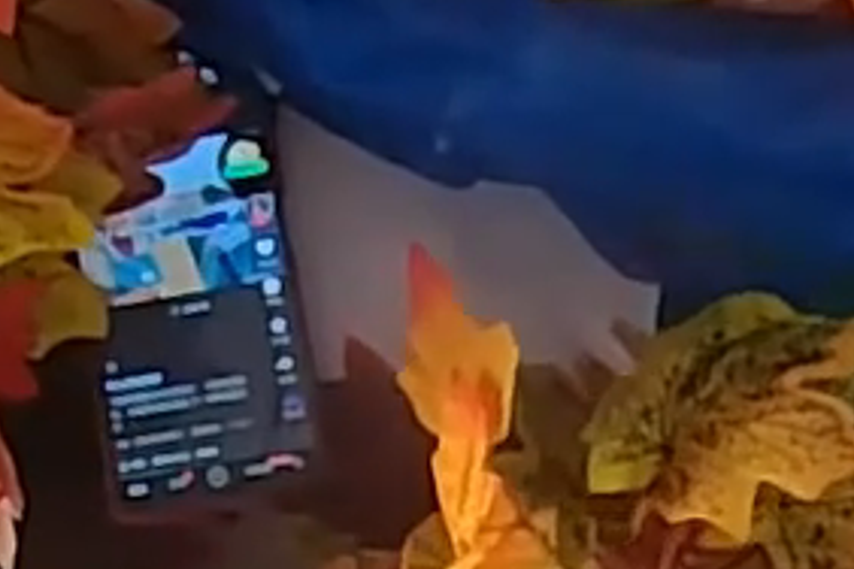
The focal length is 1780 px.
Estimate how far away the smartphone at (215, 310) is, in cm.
62.5
